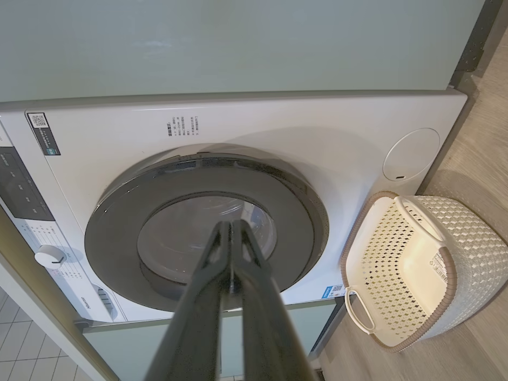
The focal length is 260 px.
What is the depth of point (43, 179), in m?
0.384
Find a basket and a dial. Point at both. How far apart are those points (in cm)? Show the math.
Basket: pixel (428, 262), depth: about 54.3 cm
Dial: pixel (49, 255), depth: about 48.2 cm
Offset across the image: about 75.7 cm
Depth offset = 54.3 - 48.2 = 6.1 cm
Total distance = sqrt(offset across the image^2 + depth offset^2) = sqrt(75.7^2 + 6.1^2) = 75.9 cm
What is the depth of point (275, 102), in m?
0.368
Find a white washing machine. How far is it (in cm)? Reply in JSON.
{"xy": [116, 174], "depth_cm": 39.9}
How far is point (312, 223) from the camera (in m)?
0.475
